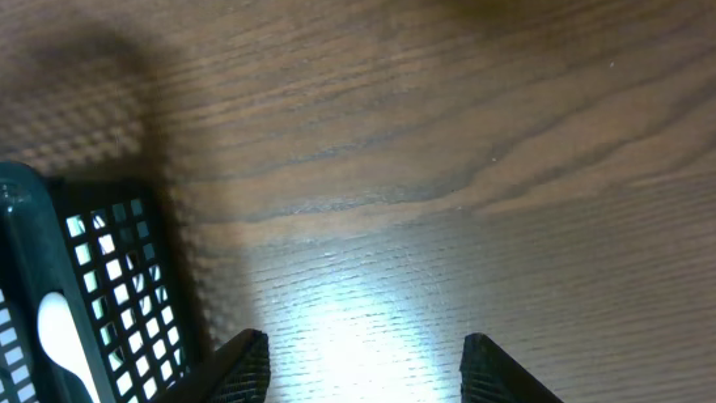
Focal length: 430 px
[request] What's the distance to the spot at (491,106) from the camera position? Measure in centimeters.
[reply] 21 cm
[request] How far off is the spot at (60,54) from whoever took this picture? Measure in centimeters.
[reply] 24 cm
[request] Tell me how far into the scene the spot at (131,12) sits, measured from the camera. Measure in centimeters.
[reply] 23 cm
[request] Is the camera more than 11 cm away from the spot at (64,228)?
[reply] Yes
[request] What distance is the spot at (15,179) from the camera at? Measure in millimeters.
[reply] 158 mm
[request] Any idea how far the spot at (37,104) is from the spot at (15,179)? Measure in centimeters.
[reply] 12 cm
